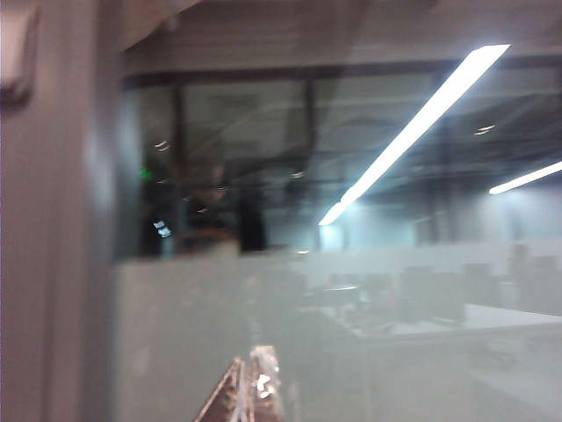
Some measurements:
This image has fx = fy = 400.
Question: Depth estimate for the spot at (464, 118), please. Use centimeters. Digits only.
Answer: 323.5

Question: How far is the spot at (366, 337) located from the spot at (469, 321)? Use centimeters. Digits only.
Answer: 10.7

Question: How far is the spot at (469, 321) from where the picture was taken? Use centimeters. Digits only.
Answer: 40.3

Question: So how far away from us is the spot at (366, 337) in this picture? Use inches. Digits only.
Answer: 15.4

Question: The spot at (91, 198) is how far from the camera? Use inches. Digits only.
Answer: 14.5

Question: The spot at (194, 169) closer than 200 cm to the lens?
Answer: no

